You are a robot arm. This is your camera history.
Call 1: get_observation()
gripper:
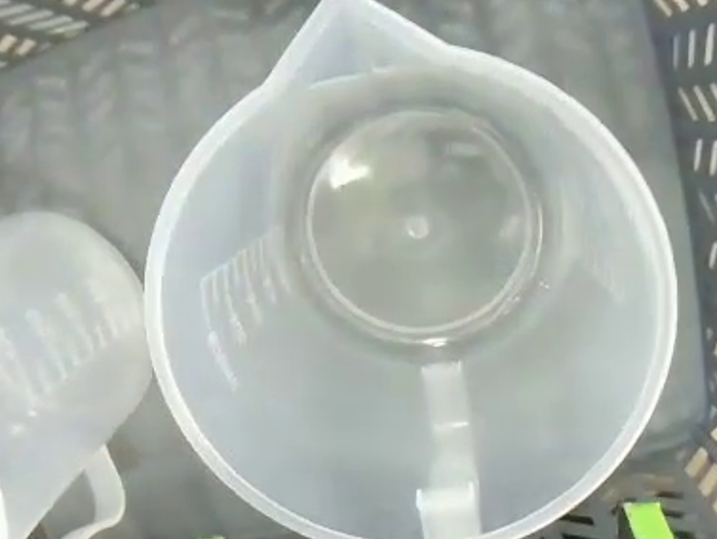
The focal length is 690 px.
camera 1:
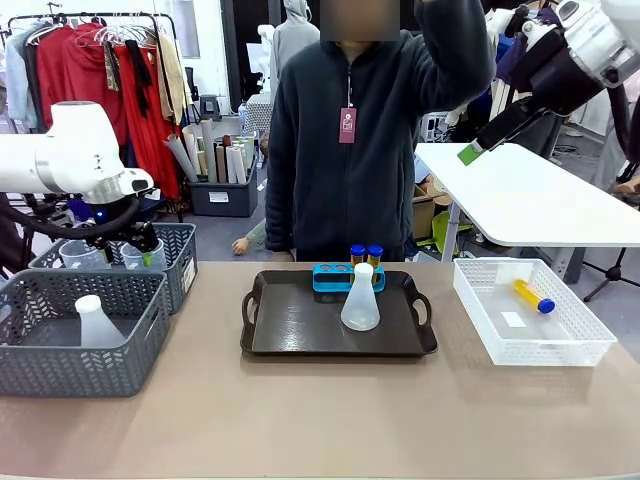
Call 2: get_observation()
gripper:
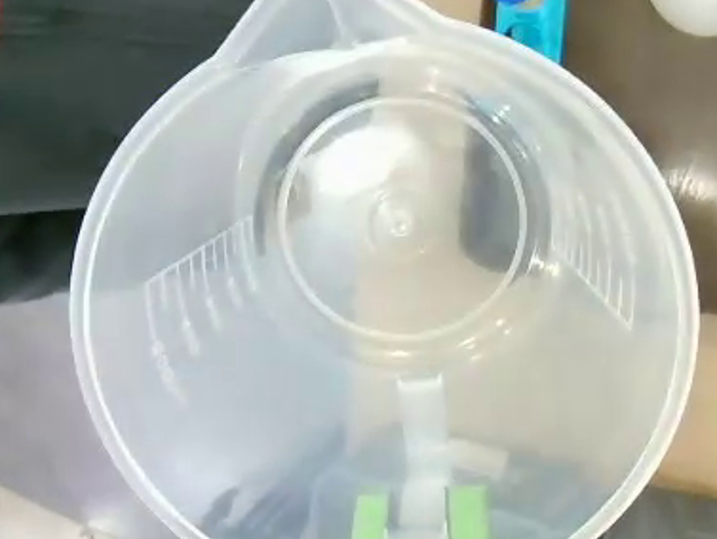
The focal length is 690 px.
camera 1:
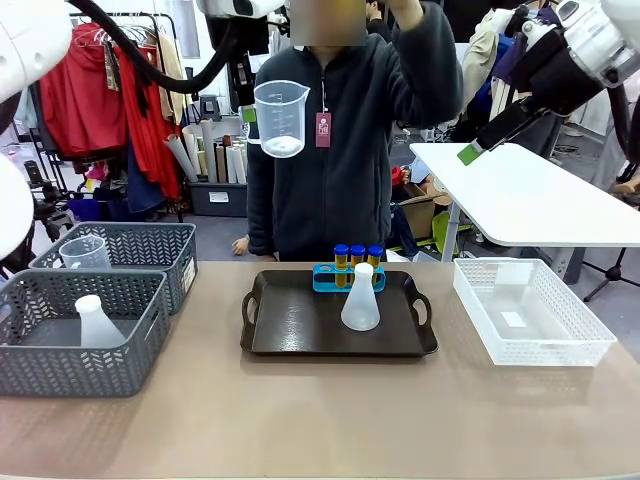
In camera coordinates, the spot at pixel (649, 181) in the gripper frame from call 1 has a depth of 218 mm.
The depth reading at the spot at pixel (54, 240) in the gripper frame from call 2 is 526 mm.
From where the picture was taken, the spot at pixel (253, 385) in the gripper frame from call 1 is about 152 mm away.
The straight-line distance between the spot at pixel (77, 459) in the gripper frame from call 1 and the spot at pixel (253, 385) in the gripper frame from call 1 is 75 mm.
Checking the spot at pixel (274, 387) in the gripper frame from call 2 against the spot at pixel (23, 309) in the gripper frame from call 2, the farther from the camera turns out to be the spot at pixel (23, 309) in the gripper frame from call 2.
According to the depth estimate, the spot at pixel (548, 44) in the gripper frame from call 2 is 467 mm from the camera.
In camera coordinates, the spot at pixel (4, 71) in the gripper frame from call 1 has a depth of 225 mm.
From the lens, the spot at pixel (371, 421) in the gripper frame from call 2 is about 165 mm away.
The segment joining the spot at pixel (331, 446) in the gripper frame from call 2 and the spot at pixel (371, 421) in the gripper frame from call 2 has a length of 14 mm.
